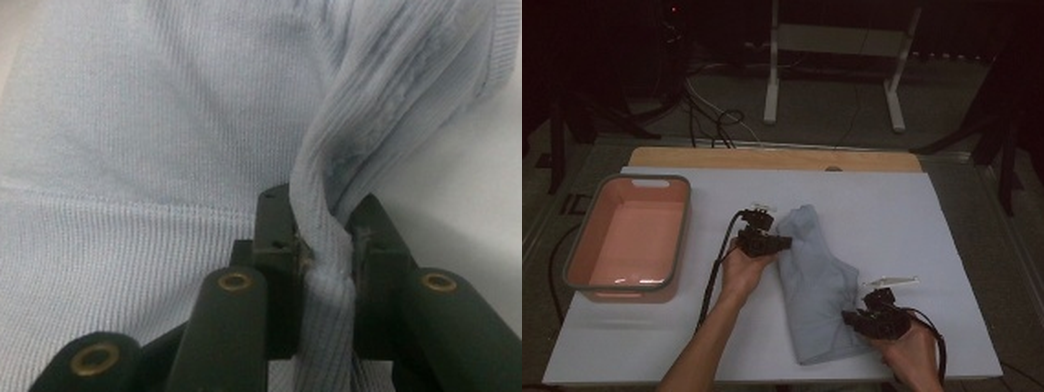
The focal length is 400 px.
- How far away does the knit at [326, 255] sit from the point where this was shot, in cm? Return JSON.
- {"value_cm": 8.4}
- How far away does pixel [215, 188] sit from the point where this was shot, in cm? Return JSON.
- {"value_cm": 13.1}
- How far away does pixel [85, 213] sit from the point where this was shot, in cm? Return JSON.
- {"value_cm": 13.9}
